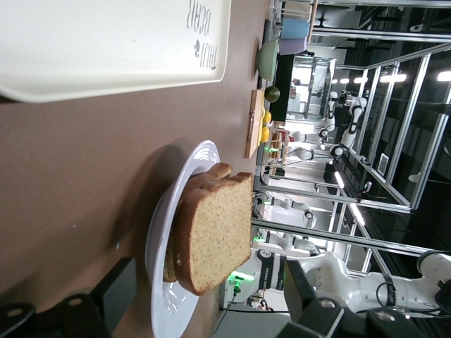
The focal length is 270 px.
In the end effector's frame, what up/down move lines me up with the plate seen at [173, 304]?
Down by 89mm

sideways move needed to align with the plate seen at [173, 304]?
Left by 48mm

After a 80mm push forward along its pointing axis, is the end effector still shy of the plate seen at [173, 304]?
Yes

